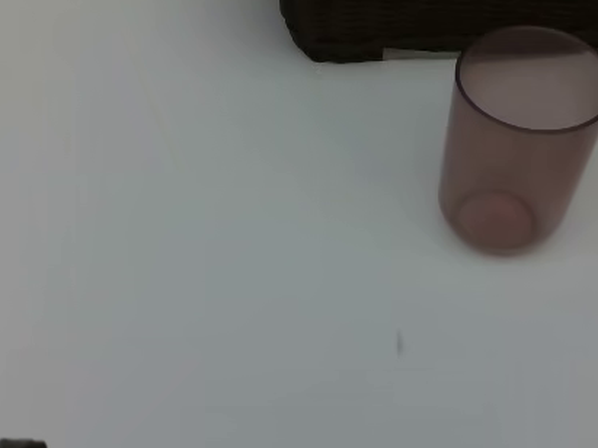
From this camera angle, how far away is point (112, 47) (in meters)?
0.56

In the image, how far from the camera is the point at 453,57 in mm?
550

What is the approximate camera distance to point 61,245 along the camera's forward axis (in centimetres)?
46.0

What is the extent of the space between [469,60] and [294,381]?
0.17m

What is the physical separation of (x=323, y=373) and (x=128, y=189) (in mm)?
156

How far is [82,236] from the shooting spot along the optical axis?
46.4cm

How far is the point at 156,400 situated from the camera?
1.314 ft

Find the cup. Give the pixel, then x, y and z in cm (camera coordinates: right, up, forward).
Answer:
[524,134], at (9.4, 3.7, 37.3)

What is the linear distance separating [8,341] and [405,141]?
0.784ft

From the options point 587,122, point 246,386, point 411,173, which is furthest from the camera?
point 411,173

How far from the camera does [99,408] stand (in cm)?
39.8

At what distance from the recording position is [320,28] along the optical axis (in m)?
0.52

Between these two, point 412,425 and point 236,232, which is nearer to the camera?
point 412,425

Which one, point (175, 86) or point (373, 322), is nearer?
point (373, 322)

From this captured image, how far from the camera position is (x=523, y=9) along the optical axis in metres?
0.51

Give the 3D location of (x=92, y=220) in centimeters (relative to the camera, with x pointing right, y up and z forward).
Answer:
(-11.0, 0.2, 47.1)

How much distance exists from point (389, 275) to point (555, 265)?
0.08 metres

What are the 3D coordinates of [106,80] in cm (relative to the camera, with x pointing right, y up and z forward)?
(-11.7, 8.8, 54.3)
